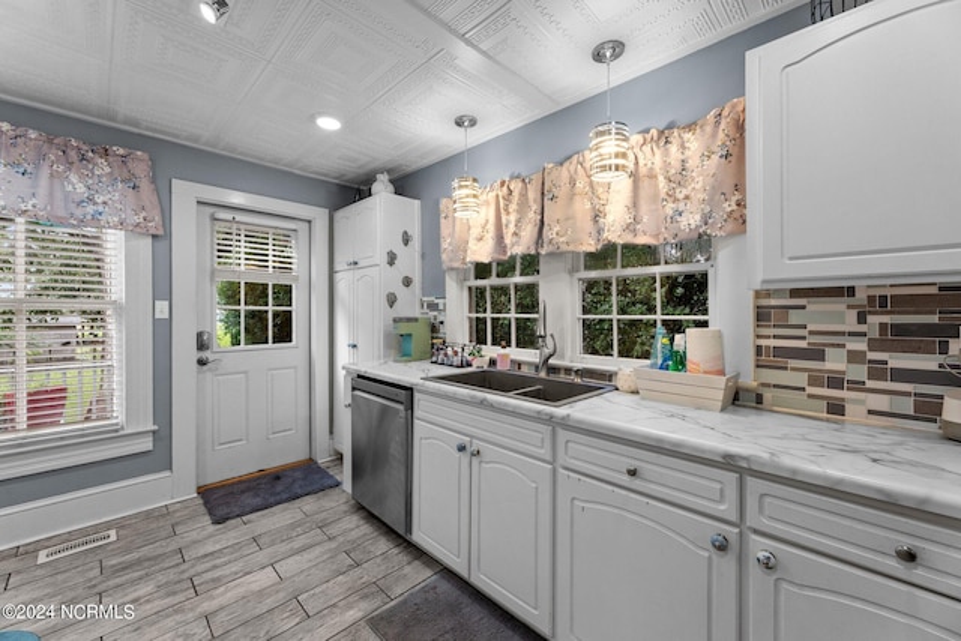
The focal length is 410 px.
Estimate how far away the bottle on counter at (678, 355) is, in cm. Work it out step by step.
Edge pixels: (678, 333), (678, 372)
True span ≈ 16.4 cm
Apparent span = 372 - 333 = 39 px
Depth = focal length · true span / apparent span = 410 · 16.4 / 39 = 172.4 cm
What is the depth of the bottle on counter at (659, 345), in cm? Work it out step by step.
Edge pixels: (662, 325), (658, 369)
True span ≈ 19.5 cm
Apparent span = √((662 - 658)² + (369 - 325)²) = 44 px
Depth = focal length · true span / apparent span = 410 · 19.5 / 44 = 181.7 cm
